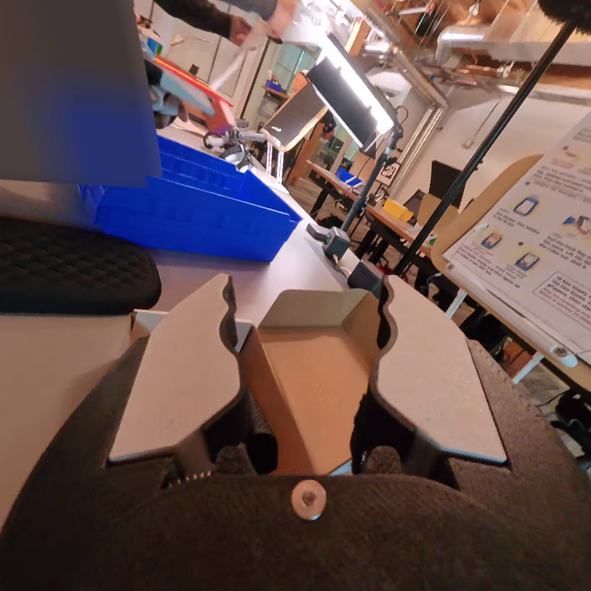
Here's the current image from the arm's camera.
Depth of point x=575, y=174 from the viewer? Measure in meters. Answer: 0.41 m from the camera.
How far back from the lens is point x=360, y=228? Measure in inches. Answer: The depth is 195 in.
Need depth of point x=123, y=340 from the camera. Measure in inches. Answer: About 11 in from the camera.
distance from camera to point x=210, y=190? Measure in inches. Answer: It's 24 in away.
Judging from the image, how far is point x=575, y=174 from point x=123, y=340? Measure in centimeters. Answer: My estimate is 62 cm.
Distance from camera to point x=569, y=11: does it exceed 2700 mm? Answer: Nope.
